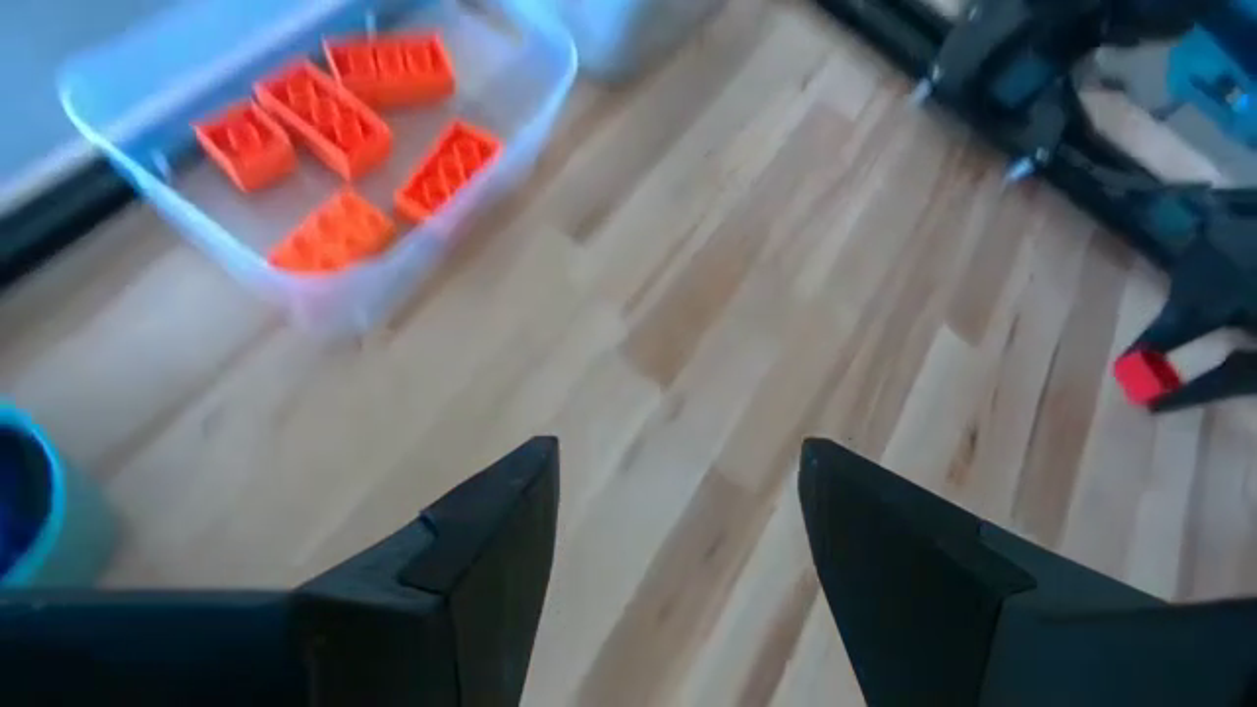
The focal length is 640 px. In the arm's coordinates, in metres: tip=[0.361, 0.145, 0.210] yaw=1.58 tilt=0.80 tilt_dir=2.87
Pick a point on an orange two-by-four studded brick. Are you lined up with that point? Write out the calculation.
Orange two-by-four studded brick: pixel (338, 126)
Spot straight below the gripper: (528, 580)
Offset right in the picture: about -0.120 m
Offset up in the picture: about 0.224 m
Picture right, in the arm's axes = (cos(yaw), sin(yaw)) = (cos(1.58), sin(1.58)) = (-0.009, 1.000)
Picture up, in the arm's axes = (-sin(yaw), cos(yaw)) = (-1.000, -0.009)
Move = offset right * picture right + offset up * picture up = -0.120 * (-0.009, 1.000) + 0.224 * (-1.000, -0.009) = (-0.223, -0.122) m
Target = tip + move = (0.361, 0.145) + (-0.223, -0.122) = (0.138, 0.023) m
Length of the move = sqrt((-0.223)^2 + (-0.122)^2) = 0.254 m
Lined up (within 0.02 m)? 0.254 >= 0.02, so no
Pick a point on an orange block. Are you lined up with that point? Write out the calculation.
Orange block: pixel (468, 148)
Spot straight below the gripper: (528, 580)
Offset right in the picture: about -0.052 m
Offset up in the picture: about 0.224 m
Picture right, in the arm's axes = (cos(yaw), sin(yaw)) = (cos(1.58), sin(1.58)) = (-0.009, 1.000)
Picture up, in the arm's axes = (-sin(yaw), cos(yaw)) = (-1.000, -0.009)
Move = offset right * picture right + offset up * picture up = -0.052 * (-0.009, 1.000) + 0.224 * (-1.000, -0.009) = (-0.224, -0.054) m
Target = tip + move = (0.361, 0.145) + (-0.224, -0.054) = (0.137, 0.091) m
Length of the move = sqrt((-0.224)^2 + (-0.054)^2) = 0.230 m
Lined up (within 0.02 m)? 0.230 >= 0.02, so no
